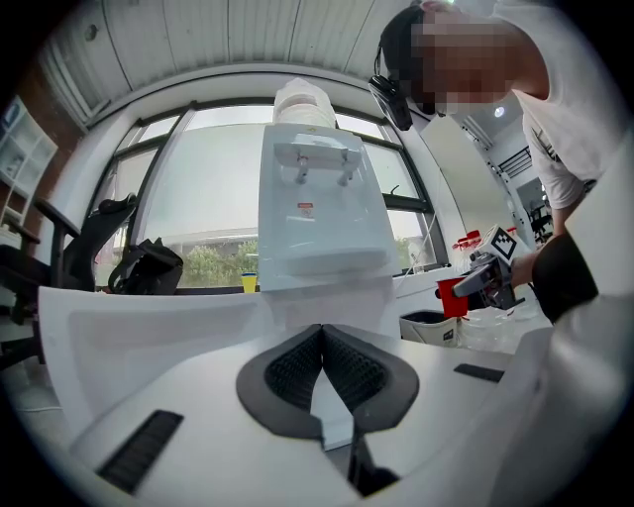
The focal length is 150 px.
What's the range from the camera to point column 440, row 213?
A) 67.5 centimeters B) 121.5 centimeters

B

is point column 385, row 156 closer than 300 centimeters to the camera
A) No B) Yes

B

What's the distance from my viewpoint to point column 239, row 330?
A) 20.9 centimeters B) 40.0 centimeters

A

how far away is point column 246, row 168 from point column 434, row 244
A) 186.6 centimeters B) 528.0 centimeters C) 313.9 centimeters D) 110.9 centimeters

A

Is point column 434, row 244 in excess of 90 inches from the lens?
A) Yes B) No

B

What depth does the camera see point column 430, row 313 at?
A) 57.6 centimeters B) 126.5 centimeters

A

